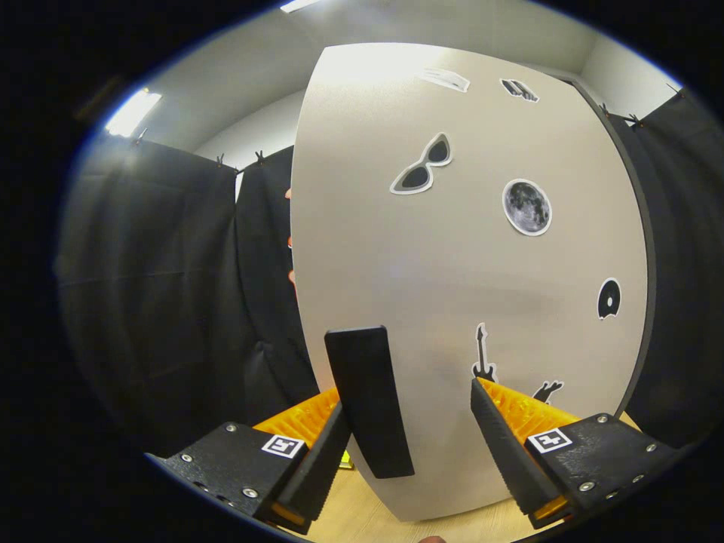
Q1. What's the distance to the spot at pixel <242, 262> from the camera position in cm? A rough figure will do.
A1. ~103 centimeters

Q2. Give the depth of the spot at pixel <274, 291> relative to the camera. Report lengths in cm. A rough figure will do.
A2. ~100 centimeters

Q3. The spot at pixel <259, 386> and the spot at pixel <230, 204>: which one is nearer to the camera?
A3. The spot at pixel <259, 386>

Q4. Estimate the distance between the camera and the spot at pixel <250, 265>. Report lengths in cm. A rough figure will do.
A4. ~102 centimeters

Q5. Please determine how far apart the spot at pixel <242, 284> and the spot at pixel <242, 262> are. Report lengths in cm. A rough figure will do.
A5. ~11 centimeters

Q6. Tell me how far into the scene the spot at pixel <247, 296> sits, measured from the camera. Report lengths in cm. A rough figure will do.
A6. ~100 centimeters

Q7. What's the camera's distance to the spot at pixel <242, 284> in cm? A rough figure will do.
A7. ~101 centimeters

